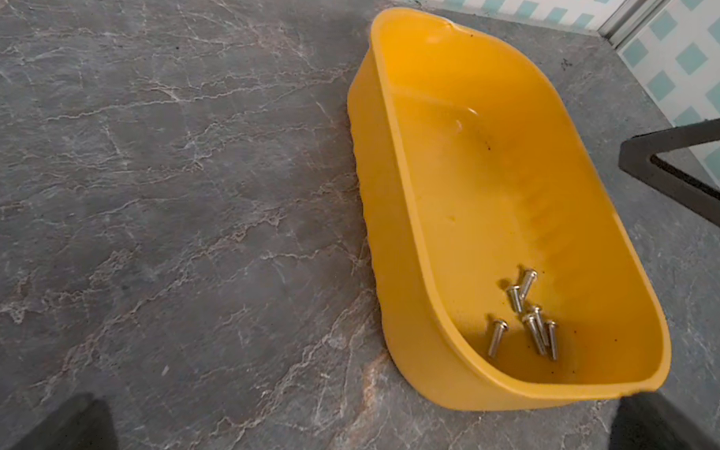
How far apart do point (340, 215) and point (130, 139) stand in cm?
13.0

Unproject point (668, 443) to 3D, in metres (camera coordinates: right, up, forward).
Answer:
(0.047, -0.030, 0.087)

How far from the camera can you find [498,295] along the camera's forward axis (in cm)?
36.6

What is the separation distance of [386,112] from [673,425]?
0.231 meters

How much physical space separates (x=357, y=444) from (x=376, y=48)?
208 mm

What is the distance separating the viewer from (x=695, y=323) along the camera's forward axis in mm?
453

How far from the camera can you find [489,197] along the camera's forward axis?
16.23 inches

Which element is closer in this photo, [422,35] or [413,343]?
[413,343]

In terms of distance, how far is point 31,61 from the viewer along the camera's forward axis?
0.283 meters

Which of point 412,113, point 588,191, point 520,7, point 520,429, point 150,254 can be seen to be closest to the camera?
point 150,254

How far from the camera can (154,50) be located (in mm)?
326

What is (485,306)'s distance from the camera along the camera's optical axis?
0.355 m

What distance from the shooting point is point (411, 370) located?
0.285 m

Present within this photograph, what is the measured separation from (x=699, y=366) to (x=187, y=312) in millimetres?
381

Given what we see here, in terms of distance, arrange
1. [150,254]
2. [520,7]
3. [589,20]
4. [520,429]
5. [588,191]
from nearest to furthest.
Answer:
[150,254]
[520,429]
[588,191]
[520,7]
[589,20]

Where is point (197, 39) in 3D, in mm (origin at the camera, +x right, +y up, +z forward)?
(-112, 120, 348)

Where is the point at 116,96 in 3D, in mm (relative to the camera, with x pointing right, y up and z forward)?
(-142, 71, 298)

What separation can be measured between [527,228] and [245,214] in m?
0.220

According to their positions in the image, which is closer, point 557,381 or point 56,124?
point 56,124

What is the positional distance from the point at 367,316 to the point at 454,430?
0.230ft

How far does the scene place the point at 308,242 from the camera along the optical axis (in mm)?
313

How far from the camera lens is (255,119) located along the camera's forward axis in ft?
1.113
